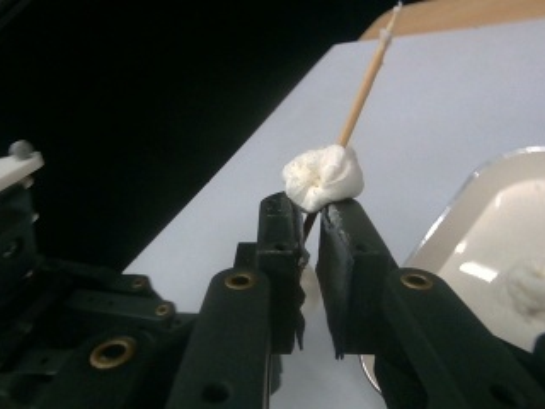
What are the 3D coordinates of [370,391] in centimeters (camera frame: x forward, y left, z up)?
(18.6, -4.9, -9.4)

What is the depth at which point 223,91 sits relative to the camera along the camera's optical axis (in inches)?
39.49

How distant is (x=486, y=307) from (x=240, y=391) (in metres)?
0.170

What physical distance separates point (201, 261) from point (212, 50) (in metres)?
0.766

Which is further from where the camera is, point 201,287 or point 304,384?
point 201,287

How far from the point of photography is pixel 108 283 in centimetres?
15.4

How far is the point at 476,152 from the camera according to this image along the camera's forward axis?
0.798 feet

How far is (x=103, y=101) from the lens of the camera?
0.893 meters

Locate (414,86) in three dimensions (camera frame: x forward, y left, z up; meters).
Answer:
(0.332, -0.127, 0.106)

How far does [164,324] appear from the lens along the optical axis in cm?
13.9

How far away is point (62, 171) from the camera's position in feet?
2.955

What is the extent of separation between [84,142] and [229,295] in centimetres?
96.5

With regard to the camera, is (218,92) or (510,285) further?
(218,92)

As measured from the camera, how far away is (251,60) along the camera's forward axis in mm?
1011

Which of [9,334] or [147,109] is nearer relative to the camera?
[9,334]

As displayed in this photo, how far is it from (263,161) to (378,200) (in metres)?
0.174

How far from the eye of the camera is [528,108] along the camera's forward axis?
0.240 m

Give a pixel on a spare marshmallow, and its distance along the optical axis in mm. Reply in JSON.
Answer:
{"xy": [537, 283], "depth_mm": 169}
